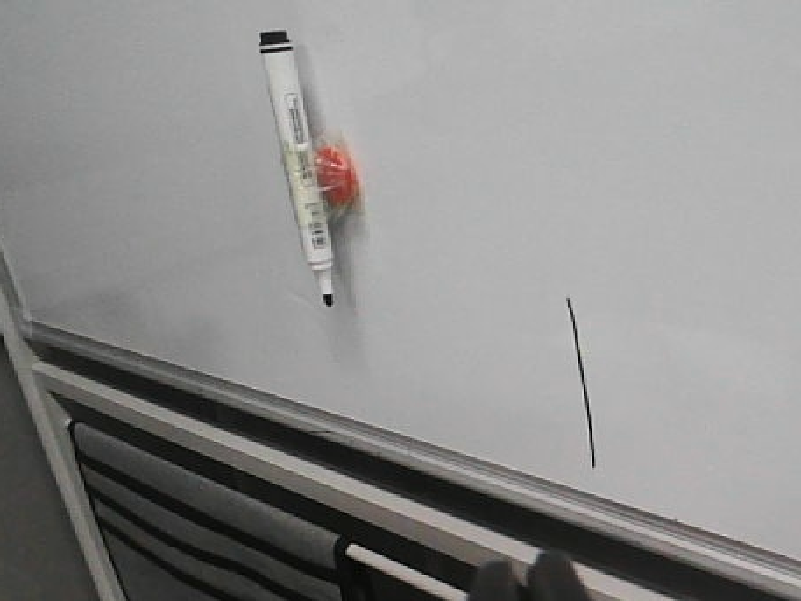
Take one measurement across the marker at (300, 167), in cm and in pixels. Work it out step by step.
Actual size ≈ 13.4 cm
Opposite edges: (273, 32), (329, 305)
Size in pixels = √((329 − 273)² + (305 − 32)²) = 279 px
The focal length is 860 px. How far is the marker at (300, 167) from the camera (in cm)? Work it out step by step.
Distance = focal length × actual size ÷ size in pixels = 860 × 13.4 ÷ 279 = 41.3 cm
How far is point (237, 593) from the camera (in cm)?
72.0
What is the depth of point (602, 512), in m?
0.42
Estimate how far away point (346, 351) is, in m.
0.50
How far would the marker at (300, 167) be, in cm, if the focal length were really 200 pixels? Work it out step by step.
Distance = focal length × actual size ÷ size in pixels = 200 × 13.4 ÷ 279 = 9.6 cm
